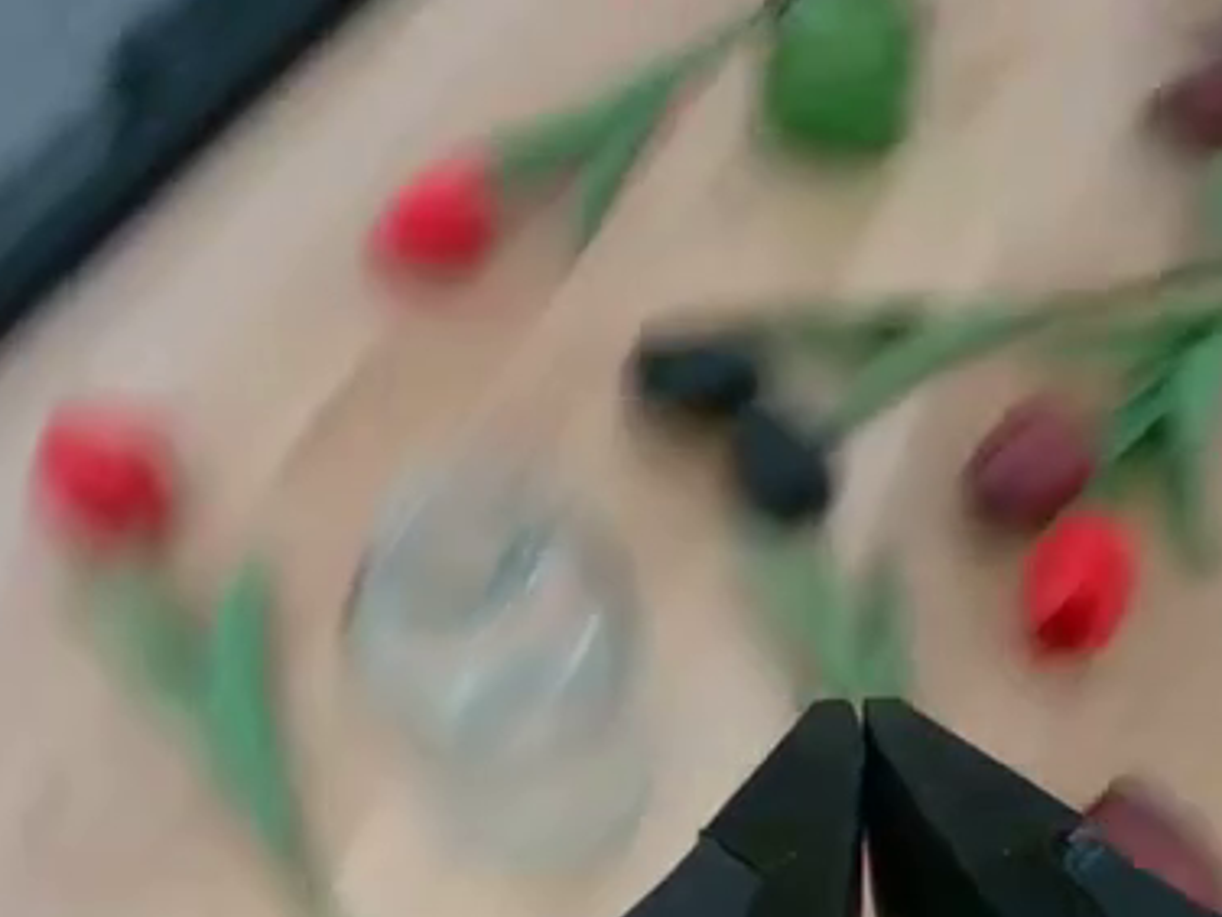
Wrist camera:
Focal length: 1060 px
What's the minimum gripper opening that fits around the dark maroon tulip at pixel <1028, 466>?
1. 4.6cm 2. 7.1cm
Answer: 1.
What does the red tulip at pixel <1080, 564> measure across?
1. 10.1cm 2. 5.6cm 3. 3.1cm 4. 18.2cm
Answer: 3.
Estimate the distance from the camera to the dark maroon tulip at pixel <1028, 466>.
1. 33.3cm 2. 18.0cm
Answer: 1.
